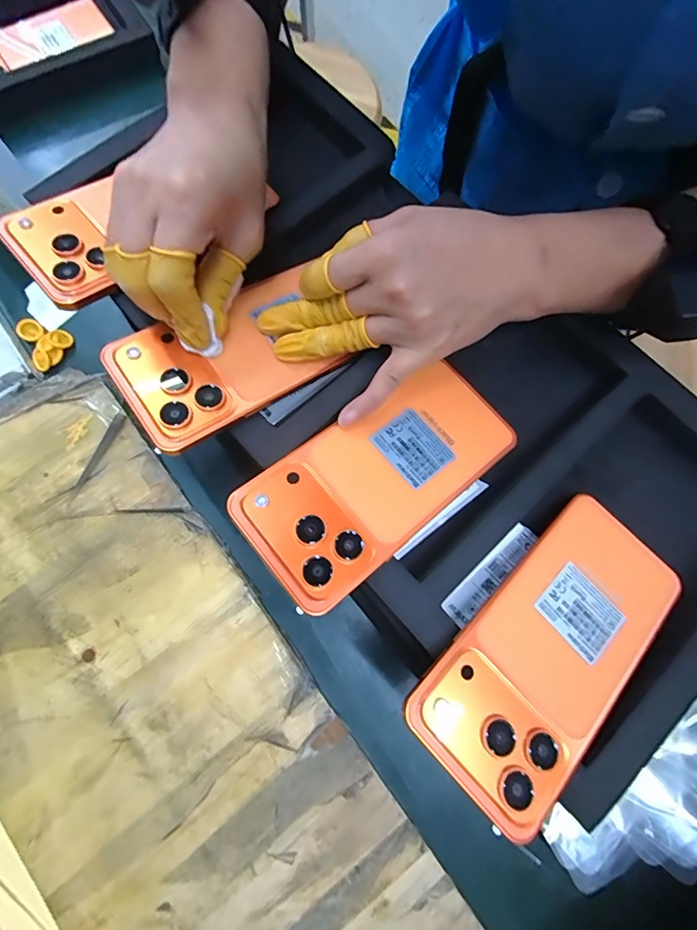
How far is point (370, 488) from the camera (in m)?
0.23
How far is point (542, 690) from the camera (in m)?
0.22
